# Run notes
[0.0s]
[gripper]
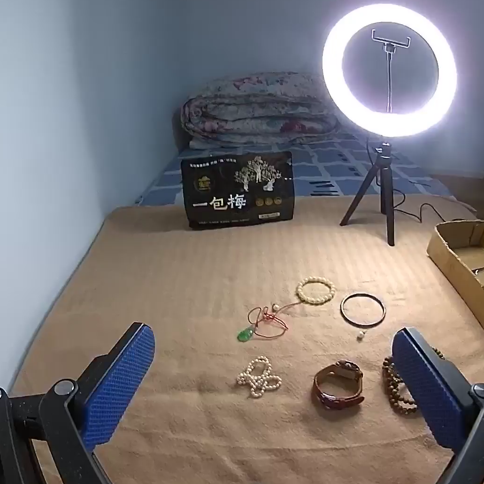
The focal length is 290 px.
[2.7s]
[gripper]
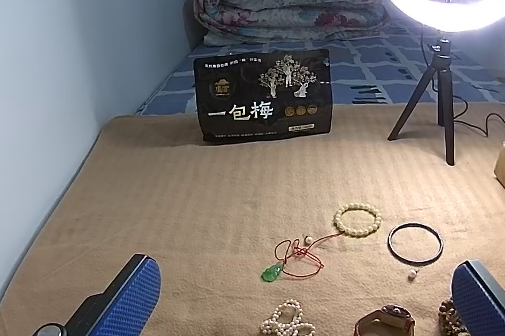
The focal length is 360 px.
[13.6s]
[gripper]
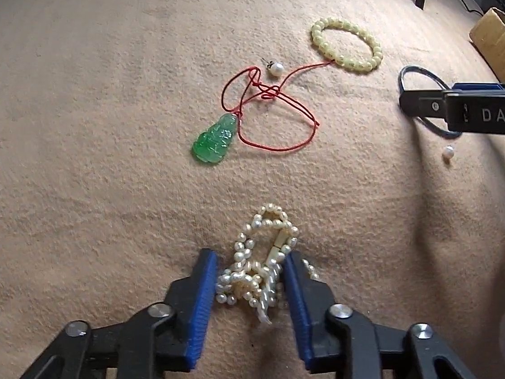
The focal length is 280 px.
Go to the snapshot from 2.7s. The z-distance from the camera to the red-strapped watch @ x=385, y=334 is 12 inches.
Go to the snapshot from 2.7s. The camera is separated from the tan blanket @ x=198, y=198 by 19 inches.
